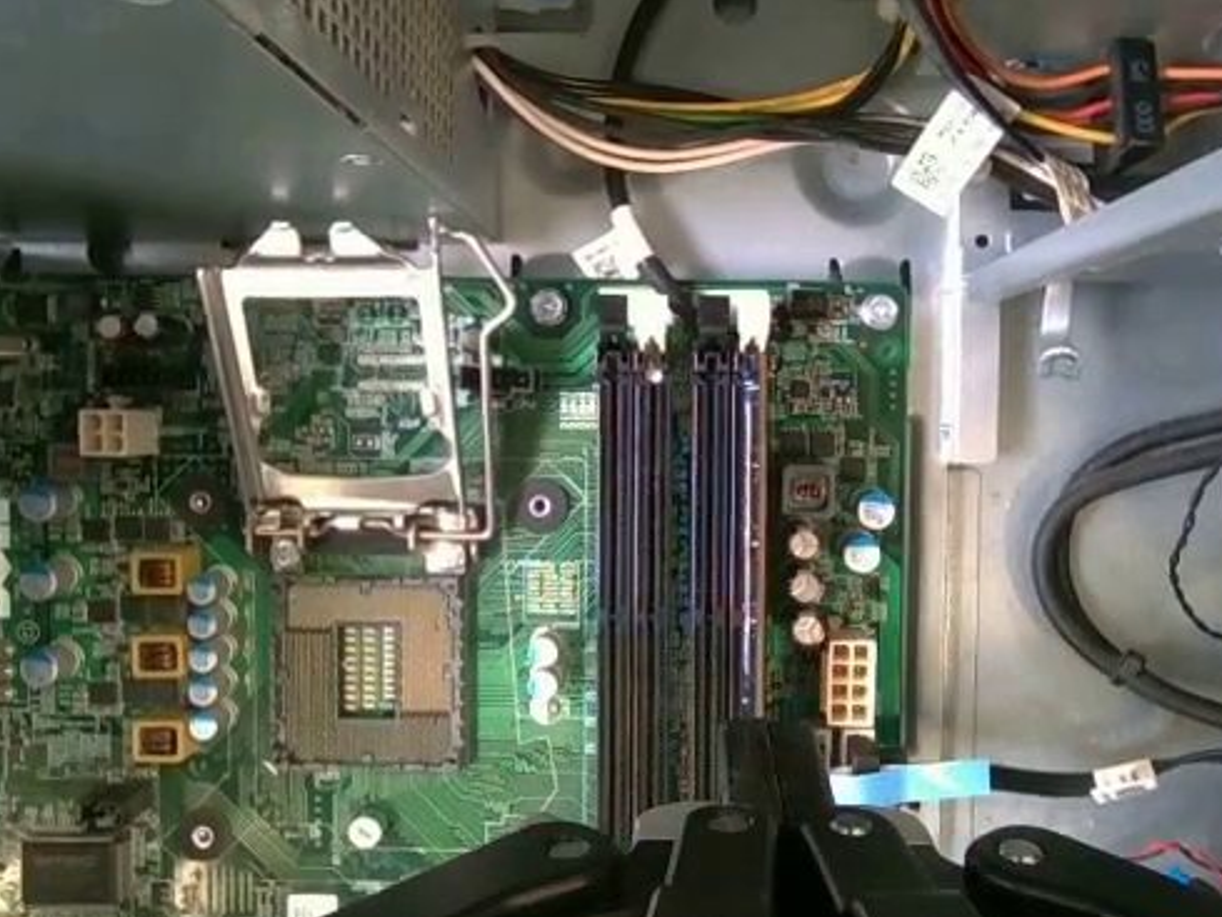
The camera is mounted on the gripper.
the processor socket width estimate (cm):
4.0
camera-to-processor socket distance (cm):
21.8
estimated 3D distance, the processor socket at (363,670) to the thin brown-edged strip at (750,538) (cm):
9.1
